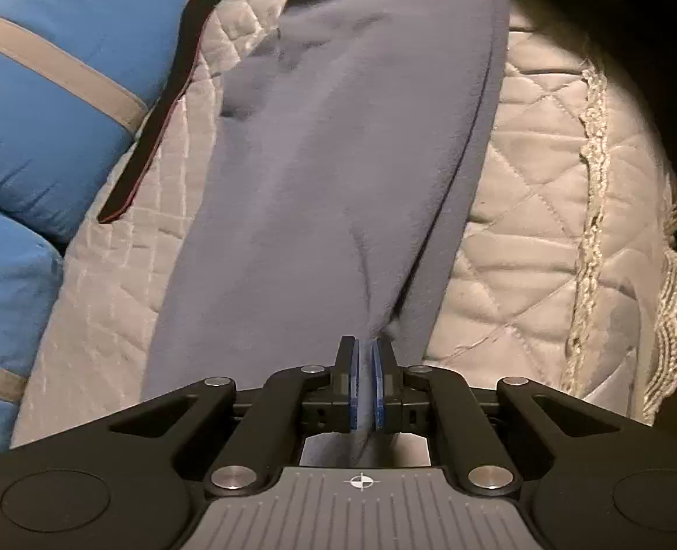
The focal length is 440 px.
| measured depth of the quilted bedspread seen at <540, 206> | 18 cm |
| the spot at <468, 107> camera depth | 21 cm |
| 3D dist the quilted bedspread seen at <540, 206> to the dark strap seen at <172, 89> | 50 cm |
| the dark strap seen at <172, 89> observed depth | 51 cm |
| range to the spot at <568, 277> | 17 cm |
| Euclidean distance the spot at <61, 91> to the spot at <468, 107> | 53 cm |
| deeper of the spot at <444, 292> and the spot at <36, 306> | The spot at <36, 306> |
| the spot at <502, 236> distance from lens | 19 cm |
